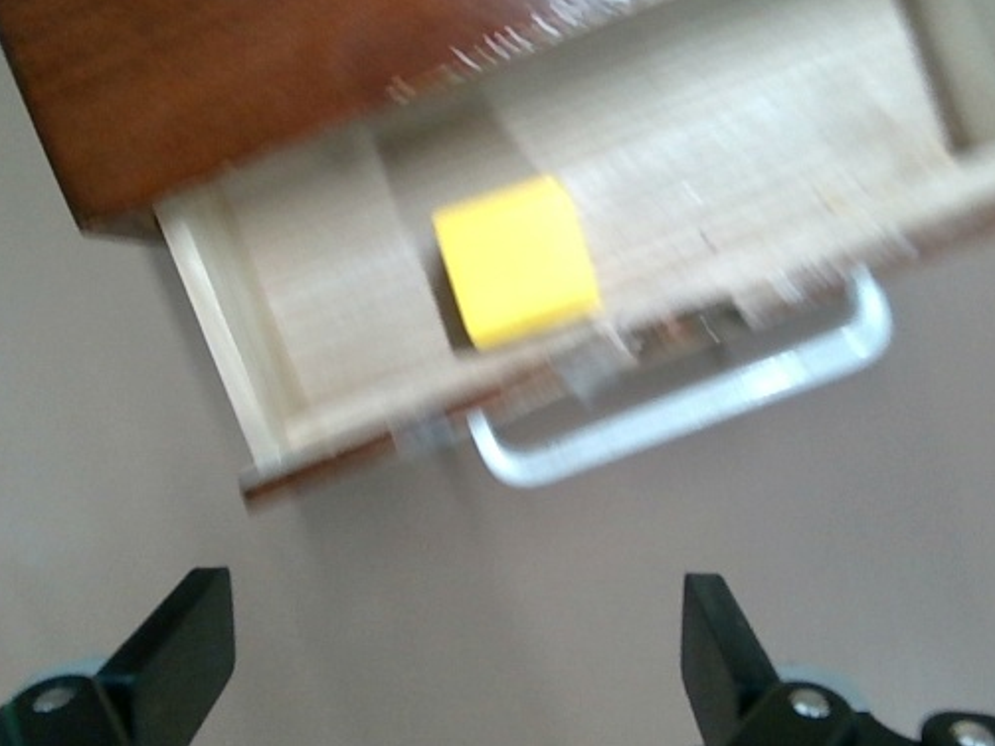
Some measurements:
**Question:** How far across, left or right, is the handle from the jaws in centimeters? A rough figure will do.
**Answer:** It's 14cm right.

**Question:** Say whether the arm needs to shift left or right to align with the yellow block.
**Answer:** Going by the photo, right.

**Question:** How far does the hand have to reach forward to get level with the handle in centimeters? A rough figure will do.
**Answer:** 13cm ahead.

